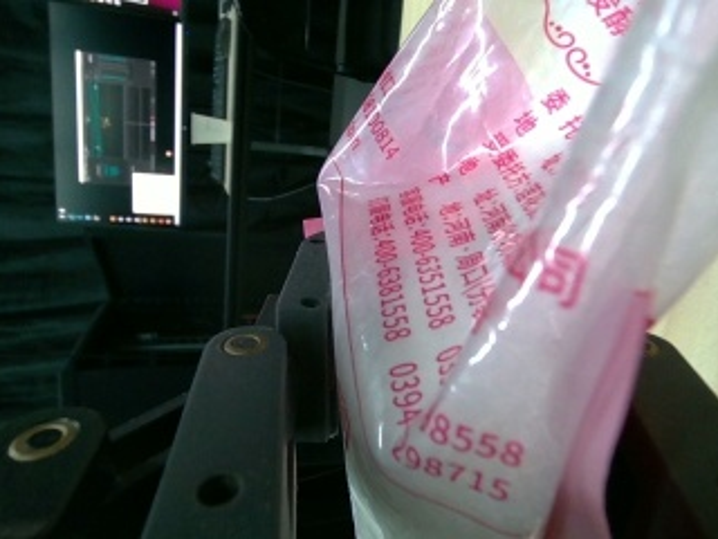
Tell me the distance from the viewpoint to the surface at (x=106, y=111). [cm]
182.3 centimetres
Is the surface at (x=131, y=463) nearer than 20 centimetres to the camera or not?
yes
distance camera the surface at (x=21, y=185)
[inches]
87.1 inches
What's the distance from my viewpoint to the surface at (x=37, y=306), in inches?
91.5 inches
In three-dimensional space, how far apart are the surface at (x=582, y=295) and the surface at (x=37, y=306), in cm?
273.5 centimetres
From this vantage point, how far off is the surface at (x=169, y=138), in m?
1.880 metres
